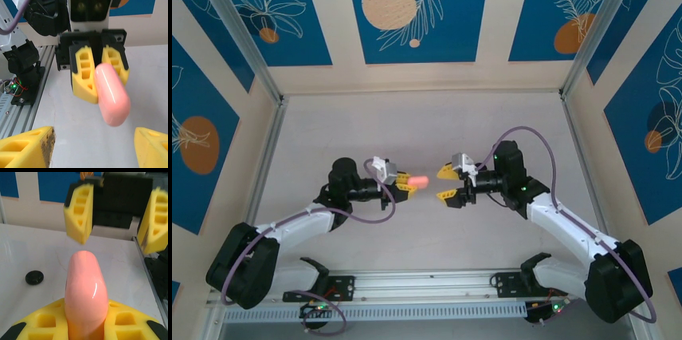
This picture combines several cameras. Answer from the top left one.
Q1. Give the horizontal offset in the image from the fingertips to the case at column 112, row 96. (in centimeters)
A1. The TCP must translate sideways to align with the case at column 112, row 96, by 1.5 cm to the right.

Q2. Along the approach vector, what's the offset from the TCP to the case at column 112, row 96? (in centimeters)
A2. Measured along the approach axis, the fingertips are short of the case at column 112, row 96 by 3.0 cm.

